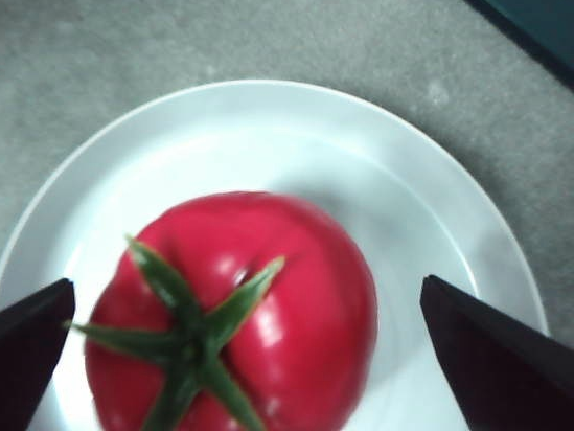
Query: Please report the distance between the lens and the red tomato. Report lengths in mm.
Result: Roughly 104 mm from the viewpoint.
